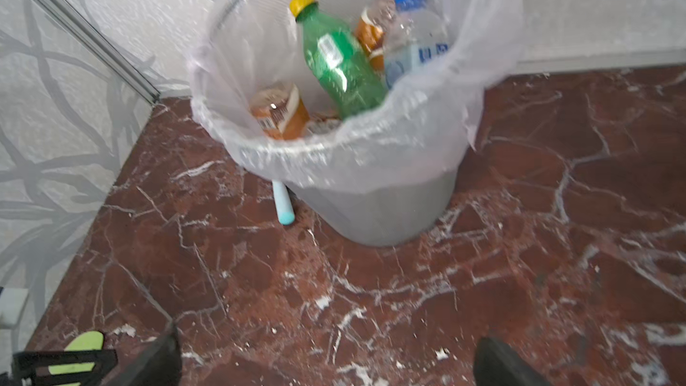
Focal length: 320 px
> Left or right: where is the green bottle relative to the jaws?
right
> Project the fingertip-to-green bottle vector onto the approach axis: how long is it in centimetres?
28.3 cm
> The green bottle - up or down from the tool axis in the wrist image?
up
